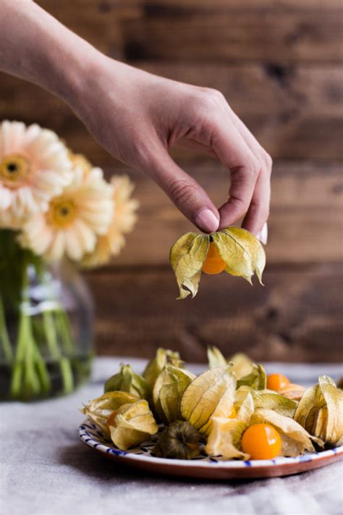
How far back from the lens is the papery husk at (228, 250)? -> About 59.5 cm.
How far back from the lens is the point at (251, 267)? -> About 59.3 cm.
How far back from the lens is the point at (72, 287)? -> About 86.3 cm.
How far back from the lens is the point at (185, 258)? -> About 58.9 cm.
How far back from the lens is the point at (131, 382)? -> About 63.8 cm.
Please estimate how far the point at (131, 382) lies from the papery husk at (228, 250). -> I get 11.7 cm.
